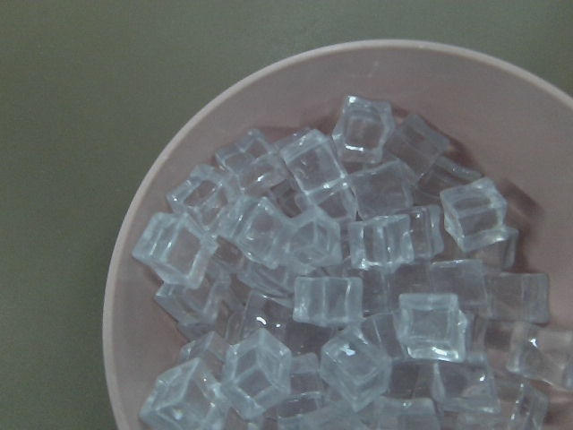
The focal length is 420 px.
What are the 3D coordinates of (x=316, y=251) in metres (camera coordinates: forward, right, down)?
(0.187, 0.013, 0.015)

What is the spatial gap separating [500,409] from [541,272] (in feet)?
0.213

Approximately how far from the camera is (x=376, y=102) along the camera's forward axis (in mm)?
189

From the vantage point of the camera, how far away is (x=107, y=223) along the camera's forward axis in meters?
0.266

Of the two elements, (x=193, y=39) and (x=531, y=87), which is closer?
(x=531, y=87)

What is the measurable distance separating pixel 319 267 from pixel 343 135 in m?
0.061

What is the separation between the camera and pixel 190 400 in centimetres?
15.7

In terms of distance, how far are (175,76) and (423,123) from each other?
0.176 metres

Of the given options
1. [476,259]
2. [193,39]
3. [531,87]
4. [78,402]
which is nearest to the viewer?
[531,87]

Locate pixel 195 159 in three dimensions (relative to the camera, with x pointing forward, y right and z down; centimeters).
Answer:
(17.5, -3.8, -2.5)

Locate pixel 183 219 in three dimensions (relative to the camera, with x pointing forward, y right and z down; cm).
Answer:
(16.7, -4.2, 0.1)

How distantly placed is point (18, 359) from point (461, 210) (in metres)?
0.263

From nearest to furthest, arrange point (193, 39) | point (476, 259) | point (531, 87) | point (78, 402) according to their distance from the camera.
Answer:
point (531, 87)
point (476, 259)
point (78, 402)
point (193, 39)

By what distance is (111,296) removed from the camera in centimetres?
14.9

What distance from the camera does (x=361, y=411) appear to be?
176 mm

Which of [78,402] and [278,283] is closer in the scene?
[278,283]

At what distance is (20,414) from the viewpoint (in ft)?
0.792

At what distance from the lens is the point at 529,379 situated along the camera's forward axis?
18.3 centimetres

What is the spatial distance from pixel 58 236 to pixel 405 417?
0.749ft

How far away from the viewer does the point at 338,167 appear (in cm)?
18.6

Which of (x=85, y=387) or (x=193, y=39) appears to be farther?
(x=193, y=39)

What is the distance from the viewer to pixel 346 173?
19.2 centimetres
